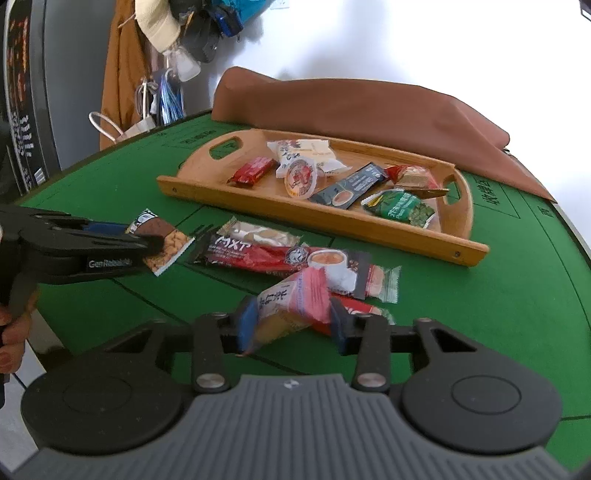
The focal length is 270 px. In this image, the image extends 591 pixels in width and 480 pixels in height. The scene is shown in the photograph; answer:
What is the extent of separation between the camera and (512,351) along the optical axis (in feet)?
0.487

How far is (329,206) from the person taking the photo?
260 millimetres

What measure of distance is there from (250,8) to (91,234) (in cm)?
108.4

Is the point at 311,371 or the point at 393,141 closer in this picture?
the point at 311,371

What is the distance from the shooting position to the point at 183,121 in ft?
2.381

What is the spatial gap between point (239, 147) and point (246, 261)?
291mm

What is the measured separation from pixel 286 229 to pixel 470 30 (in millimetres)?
1012

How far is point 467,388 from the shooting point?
4.6cm

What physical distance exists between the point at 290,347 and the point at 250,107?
1.948 feet

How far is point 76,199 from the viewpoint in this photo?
1.105ft

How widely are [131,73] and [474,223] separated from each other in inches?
47.82

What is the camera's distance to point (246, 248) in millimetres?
228

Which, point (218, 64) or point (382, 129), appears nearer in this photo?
point (382, 129)

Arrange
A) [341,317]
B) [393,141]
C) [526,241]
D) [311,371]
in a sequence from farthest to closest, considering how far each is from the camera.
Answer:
[393,141], [526,241], [311,371], [341,317]

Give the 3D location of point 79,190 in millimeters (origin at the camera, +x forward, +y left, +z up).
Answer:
(367, 364, 77)

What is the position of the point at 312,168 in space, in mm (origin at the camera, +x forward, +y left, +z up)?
(283, -22, 69)

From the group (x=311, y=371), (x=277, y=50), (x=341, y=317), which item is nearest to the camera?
(x=341, y=317)

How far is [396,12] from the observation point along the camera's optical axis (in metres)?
0.693

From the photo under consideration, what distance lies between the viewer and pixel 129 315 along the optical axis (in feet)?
0.586

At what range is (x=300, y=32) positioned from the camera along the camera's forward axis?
2.887 ft

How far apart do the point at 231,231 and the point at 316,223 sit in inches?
3.21

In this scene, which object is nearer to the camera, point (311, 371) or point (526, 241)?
point (311, 371)

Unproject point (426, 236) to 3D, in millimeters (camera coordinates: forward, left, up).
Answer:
(228, -121, -1)
